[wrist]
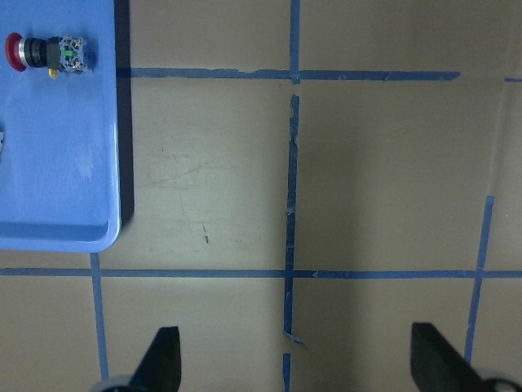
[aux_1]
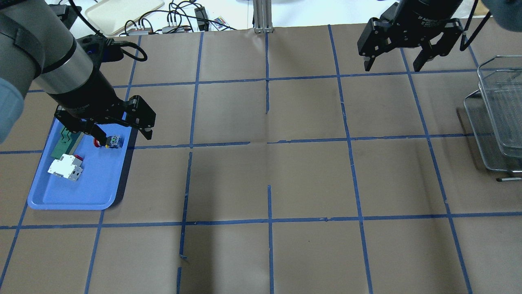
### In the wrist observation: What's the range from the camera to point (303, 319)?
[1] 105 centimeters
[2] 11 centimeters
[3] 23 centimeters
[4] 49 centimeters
[4] 49 centimeters

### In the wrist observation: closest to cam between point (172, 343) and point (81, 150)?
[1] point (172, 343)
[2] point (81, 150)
[1] point (172, 343)

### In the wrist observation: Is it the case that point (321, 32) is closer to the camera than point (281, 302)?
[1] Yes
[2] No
[1] Yes

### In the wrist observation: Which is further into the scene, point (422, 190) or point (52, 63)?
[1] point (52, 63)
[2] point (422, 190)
[2] point (422, 190)

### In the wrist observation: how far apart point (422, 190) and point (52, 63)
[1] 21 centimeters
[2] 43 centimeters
[2] 43 centimeters

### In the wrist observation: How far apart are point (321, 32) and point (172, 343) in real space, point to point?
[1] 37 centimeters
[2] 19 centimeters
[1] 37 centimeters

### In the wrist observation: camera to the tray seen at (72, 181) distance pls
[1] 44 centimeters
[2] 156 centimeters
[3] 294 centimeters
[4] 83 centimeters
[1] 44 centimeters

